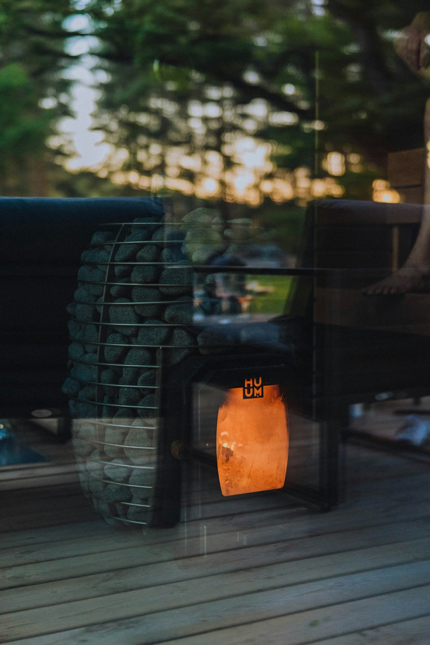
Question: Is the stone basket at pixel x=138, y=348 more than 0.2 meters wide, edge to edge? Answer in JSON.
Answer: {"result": true}

